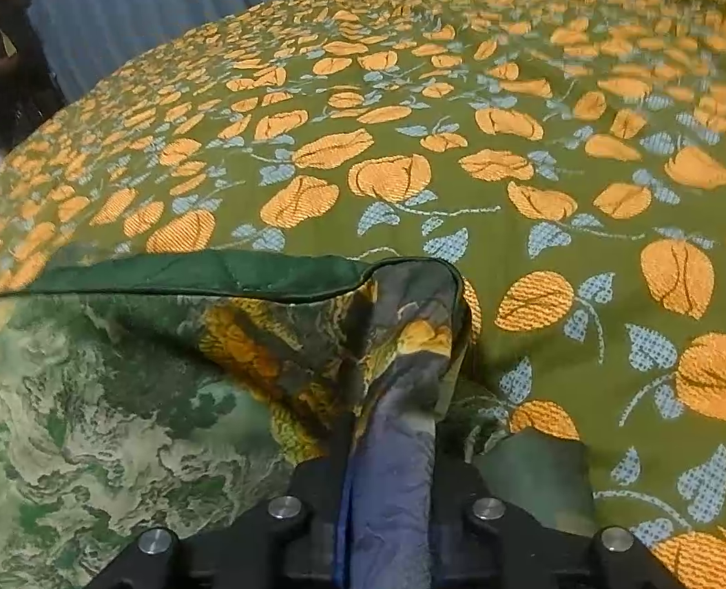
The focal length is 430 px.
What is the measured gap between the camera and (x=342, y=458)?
9.3cm

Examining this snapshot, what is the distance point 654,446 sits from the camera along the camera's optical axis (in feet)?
0.325

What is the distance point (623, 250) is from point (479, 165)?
3.69 inches

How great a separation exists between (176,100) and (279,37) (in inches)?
10.39

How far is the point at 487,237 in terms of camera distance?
0.562 feet

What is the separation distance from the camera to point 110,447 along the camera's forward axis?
0.107m

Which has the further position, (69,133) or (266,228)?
(69,133)

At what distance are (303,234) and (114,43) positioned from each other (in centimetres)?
238.6

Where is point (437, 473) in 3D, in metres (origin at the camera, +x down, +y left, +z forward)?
(0.040, -0.016, 0.087)

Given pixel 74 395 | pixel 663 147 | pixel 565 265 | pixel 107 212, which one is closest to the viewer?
pixel 74 395

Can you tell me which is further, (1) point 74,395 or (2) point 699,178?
(2) point 699,178

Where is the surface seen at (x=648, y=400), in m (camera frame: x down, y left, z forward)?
(0.033, -0.090, 0.109)

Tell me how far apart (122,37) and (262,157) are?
2251mm

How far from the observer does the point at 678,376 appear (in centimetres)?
10.9

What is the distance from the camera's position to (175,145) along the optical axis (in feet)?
1.138

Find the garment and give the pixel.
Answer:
(65, 424)

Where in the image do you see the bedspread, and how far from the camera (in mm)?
(595, 183), 187 mm

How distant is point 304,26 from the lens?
67.0 centimetres

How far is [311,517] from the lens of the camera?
2.98 inches
